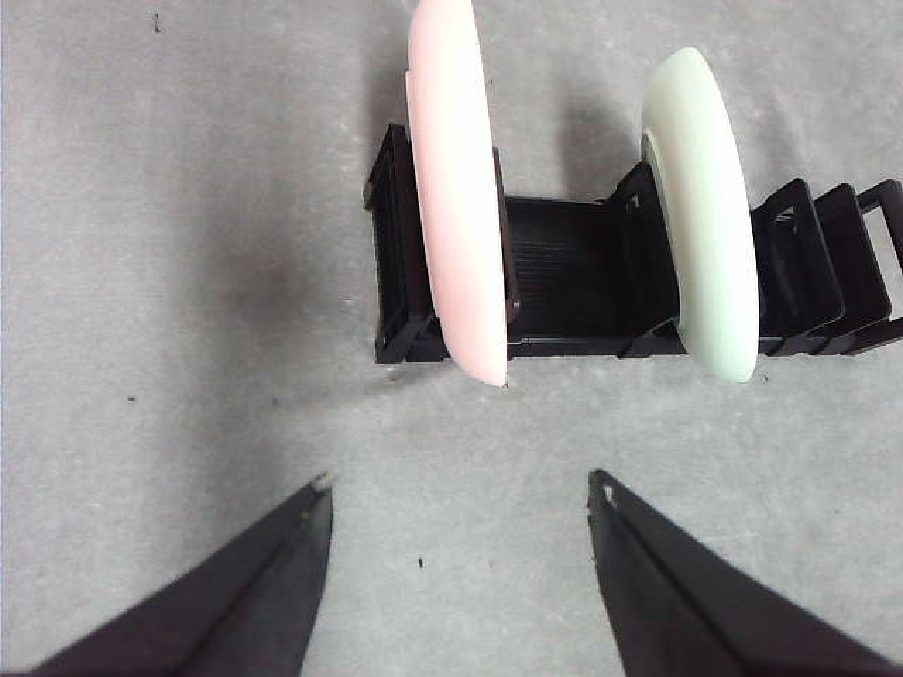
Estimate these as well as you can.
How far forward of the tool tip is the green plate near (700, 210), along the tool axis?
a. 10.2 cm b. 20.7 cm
b
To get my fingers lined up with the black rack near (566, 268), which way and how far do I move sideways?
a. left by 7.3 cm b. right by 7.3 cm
b
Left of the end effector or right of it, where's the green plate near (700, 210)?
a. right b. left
a
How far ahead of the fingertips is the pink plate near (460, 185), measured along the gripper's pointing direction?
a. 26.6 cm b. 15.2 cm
b
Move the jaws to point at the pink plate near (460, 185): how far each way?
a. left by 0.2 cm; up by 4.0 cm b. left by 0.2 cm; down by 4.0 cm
a
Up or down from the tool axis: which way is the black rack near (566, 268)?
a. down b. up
a
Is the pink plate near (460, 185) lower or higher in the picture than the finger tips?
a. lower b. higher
b
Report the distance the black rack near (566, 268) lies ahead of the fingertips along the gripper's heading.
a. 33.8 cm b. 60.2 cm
a
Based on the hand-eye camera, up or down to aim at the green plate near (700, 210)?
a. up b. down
a
